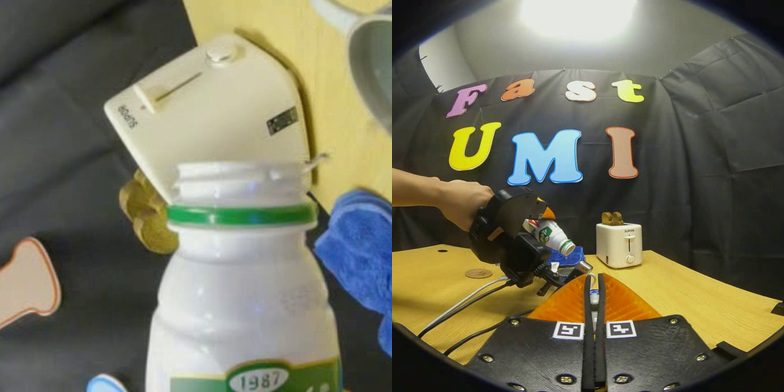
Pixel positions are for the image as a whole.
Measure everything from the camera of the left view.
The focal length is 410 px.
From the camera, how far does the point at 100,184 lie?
24.88 inches

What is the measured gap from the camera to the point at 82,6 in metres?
0.56

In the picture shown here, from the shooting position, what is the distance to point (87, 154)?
65.8 cm

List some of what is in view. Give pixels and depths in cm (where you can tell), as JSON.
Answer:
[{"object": "white toaster", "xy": [209, 105], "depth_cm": 34.3}, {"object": "white water bottle", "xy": [241, 321]}]

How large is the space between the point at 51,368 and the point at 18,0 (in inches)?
24.06

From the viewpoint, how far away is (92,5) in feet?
1.87

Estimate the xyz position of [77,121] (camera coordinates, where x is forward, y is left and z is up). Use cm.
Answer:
(66.1, 20.1, 14.6)

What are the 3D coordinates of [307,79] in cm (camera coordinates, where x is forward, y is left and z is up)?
(33.0, -9.4, 11.7)

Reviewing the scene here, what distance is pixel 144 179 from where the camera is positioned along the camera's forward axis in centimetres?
43.3

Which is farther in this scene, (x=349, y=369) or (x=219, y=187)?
(x=349, y=369)

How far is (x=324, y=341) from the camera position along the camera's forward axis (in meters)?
0.09

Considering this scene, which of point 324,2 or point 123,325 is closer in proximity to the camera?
point 324,2

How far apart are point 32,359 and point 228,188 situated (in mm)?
579

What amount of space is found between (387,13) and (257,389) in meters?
0.13

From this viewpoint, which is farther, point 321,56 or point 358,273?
point 358,273

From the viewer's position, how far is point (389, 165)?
11.82 inches

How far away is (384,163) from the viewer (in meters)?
0.31

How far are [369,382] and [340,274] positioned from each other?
0.578 ft
